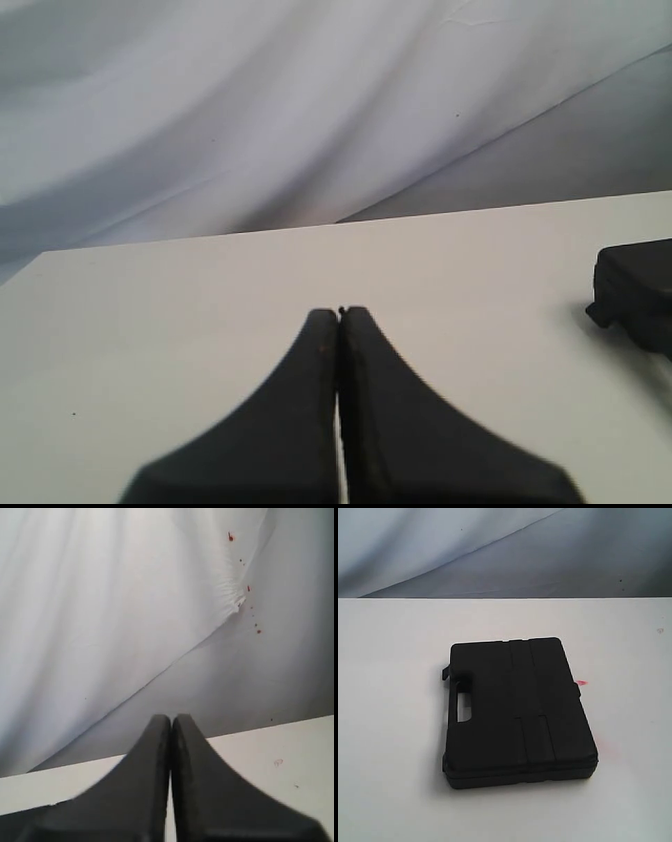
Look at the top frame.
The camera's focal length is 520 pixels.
Q1. How big is the sideways gap from the hand to the case seen at (636, 294), and which way? Answer in meters.
A1. right: 0.230

Q2. What's the approach distance from the fingertips to the case seen at (636, 294)? Answer in meters. Digits only.
A2. 0.256

